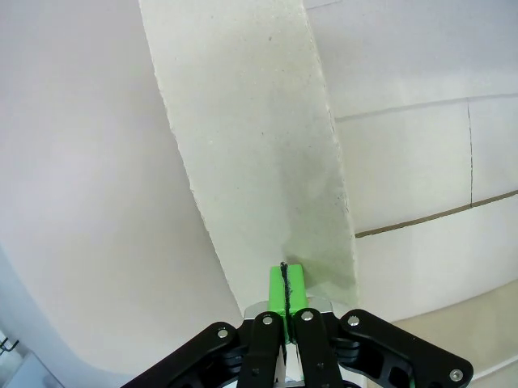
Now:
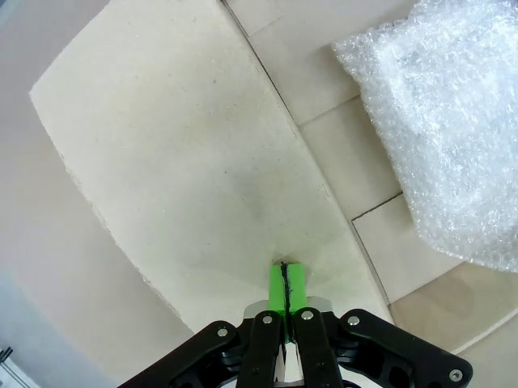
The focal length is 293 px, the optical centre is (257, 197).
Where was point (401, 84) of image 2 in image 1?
moved
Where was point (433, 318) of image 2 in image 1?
hidden
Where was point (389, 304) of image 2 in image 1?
hidden
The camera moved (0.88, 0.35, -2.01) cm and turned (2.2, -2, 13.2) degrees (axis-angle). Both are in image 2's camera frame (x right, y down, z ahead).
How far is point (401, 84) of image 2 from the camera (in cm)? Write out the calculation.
Same point in image 1: it moved, so can't triangulate
Depth by eye ≈ 20.3 cm
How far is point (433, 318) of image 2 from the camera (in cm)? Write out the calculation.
Same point in image 1: hidden, so can't triangulate
Depth by eye ≈ 24.3 cm
